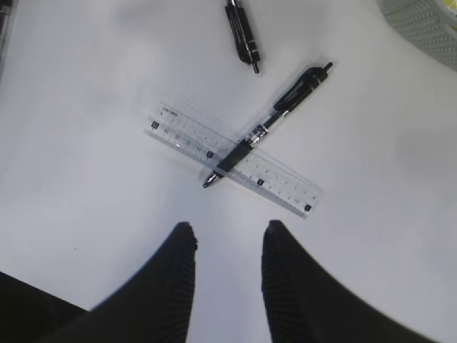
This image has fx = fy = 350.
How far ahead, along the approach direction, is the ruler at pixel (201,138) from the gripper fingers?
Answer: ~179 mm.
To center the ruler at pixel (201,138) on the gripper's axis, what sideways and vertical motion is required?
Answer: Left 19 mm, then down 36 mm.
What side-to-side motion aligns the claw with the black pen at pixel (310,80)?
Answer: Right 71 mm.
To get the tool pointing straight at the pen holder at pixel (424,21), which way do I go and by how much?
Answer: Right 129 mm, then up 59 mm.
